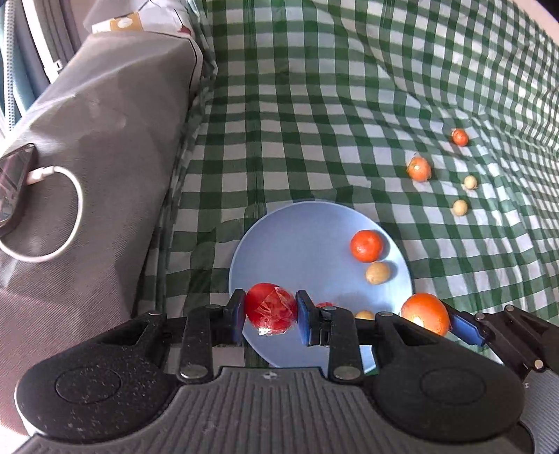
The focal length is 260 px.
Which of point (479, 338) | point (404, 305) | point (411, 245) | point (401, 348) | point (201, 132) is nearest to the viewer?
point (401, 348)

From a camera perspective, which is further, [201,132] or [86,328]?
[201,132]

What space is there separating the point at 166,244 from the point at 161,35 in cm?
31.0

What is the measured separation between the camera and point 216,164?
13.76 inches

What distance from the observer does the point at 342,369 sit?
0.061 metres

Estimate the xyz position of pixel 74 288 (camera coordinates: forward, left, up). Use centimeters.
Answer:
(13.2, 12.9, -3.6)

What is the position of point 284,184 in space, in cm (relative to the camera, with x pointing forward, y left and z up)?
(34.0, -1.6, 6.3)

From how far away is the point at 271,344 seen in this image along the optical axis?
8.80 inches

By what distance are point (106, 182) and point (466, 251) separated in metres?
0.455

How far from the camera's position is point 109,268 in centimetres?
15.8

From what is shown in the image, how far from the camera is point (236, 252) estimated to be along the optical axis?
0.844 ft

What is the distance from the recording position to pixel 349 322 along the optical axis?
0.088 metres

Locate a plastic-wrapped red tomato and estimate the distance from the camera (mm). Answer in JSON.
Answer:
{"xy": [271, 309], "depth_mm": 129}

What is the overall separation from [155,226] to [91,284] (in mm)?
138

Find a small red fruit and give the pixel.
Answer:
(324,305)

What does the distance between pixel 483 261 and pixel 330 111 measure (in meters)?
0.369

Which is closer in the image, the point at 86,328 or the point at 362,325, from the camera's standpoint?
the point at 362,325

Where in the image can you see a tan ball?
(364,314)

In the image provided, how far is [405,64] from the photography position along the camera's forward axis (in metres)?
0.433

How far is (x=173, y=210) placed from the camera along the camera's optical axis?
29.9cm
